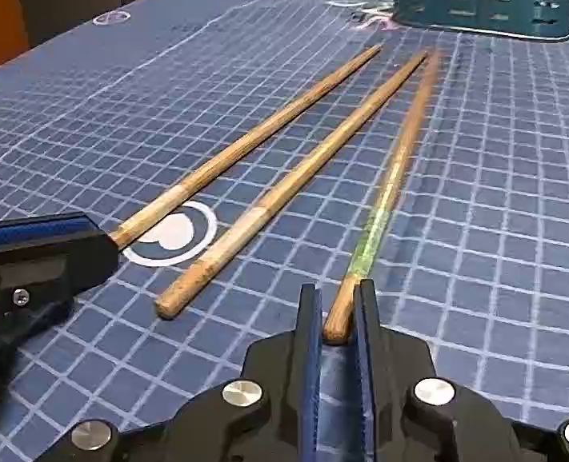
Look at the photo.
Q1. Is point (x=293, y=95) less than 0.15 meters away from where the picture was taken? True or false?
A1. False.

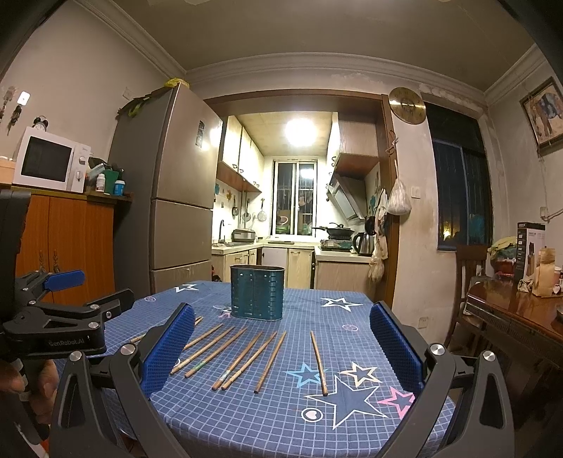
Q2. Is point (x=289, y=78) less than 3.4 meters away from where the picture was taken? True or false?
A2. True.

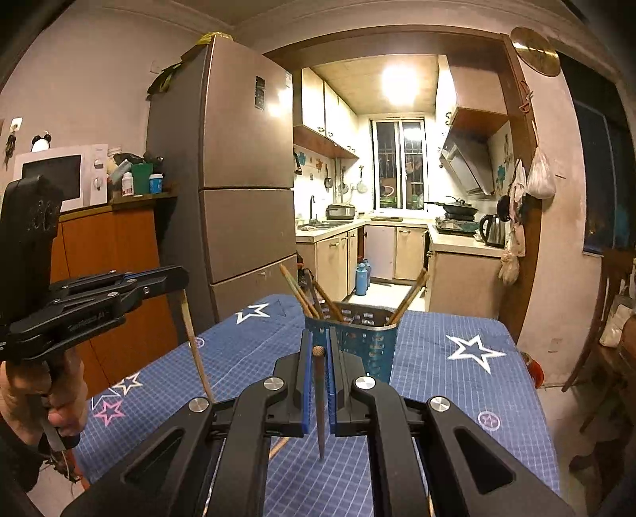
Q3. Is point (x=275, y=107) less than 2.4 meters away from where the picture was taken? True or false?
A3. True.

